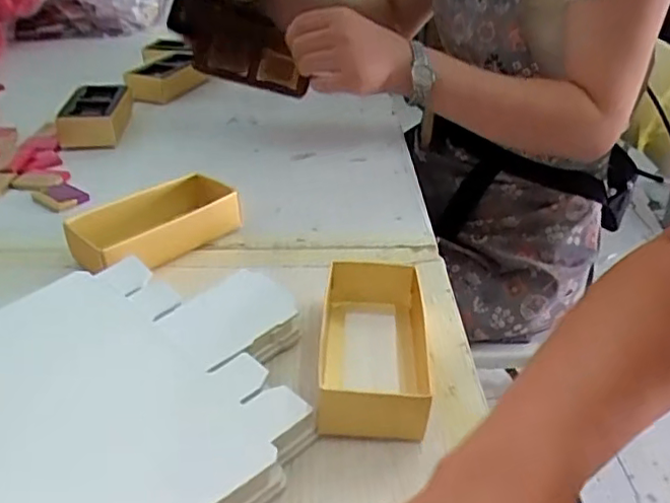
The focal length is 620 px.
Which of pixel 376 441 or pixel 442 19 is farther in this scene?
pixel 442 19

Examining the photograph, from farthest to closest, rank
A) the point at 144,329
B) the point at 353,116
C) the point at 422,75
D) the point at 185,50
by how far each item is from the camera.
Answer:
the point at 185,50 > the point at 353,116 > the point at 422,75 > the point at 144,329

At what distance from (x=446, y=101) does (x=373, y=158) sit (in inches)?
3.40

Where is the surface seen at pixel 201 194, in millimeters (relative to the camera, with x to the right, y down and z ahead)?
(-107, -46, 501)

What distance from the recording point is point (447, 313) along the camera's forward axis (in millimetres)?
404

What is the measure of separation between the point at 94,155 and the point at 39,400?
37.8 cm

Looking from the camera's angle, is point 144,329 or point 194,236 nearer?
point 144,329

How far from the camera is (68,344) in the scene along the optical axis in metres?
0.335

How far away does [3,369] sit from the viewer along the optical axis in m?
0.322

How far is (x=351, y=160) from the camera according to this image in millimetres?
599

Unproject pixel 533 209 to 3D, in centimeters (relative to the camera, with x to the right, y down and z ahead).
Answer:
(25.7, -5.4, 80.5)

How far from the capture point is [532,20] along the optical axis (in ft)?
2.195

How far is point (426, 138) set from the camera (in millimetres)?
849

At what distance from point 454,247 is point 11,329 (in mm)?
582

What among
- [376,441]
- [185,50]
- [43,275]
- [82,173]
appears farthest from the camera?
[185,50]

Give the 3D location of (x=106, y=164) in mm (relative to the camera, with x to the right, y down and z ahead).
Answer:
(-237, -90, 645)

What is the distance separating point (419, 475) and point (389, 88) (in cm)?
41.4

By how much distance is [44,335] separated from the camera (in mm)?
339

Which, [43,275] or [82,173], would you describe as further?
[82,173]

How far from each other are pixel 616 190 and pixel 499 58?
10.93 inches

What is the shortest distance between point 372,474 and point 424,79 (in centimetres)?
40.8

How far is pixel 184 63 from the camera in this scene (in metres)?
0.794

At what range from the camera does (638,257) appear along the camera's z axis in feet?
1.091
